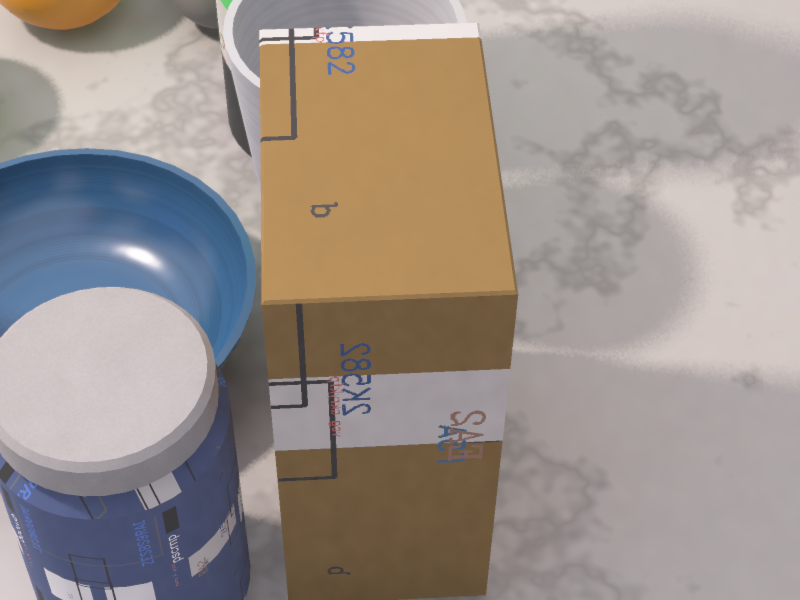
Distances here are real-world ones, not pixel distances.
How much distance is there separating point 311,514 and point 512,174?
0.699 feet

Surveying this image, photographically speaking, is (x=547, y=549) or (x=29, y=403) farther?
(x=547, y=549)

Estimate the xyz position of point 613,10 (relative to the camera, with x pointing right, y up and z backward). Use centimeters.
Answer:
(9.4, 12.8, -69.0)

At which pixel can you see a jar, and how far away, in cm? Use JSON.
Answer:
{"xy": [120, 452], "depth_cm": 40.0}

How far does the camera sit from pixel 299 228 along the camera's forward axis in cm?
39.9

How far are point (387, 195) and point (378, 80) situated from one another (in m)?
0.044

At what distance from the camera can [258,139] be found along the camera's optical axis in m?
0.519

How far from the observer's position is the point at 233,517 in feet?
1.498

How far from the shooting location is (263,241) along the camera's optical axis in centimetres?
39.6

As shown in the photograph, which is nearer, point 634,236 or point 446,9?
point 446,9

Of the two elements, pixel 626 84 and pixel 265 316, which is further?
pixel 626 84

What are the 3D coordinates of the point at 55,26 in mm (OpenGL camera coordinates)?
(-146, 116, -660)

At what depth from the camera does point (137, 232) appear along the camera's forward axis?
588mm

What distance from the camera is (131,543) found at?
0.422 m

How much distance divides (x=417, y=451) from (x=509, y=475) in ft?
0.338

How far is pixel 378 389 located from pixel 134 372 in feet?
0.214

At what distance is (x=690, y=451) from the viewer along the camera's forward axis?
540 mm

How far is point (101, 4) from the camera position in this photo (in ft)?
2.150
